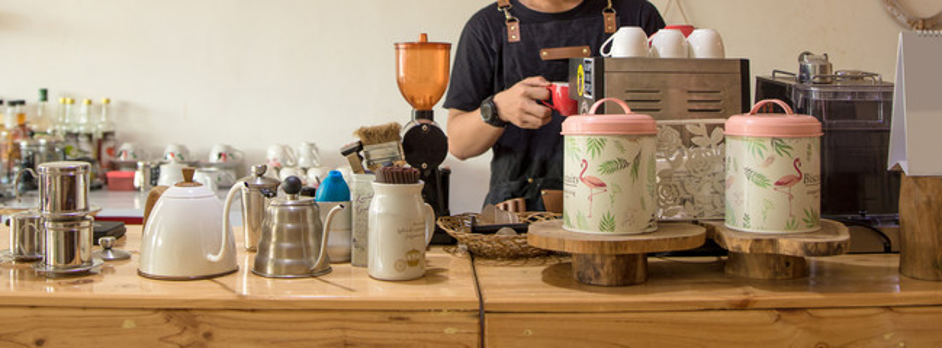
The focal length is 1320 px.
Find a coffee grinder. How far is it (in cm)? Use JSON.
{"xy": [423, 123], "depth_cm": 249.0}
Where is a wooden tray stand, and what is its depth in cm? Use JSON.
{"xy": [613, 250], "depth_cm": 214.1}
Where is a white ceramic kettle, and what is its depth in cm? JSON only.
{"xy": [187, 232], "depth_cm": 223.9}
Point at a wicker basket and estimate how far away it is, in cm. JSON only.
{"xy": [494, 241], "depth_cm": 238.6}
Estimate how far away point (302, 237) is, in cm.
226.8
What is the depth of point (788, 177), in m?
2.172
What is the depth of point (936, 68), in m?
2.255
